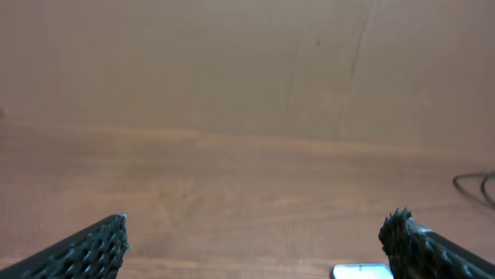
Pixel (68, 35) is 0.192 metres above the table.
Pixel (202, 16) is 0.256 metres above the table.
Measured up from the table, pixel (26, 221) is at 0.000 metres.
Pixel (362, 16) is 0.294 metres above the table.
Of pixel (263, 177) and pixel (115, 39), pixel (115, 39) is higher.
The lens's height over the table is 0.267 metres.
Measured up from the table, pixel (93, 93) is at 0.072 metres.
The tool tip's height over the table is 0.195 metres.
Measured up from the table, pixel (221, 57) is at 0.178 metres.
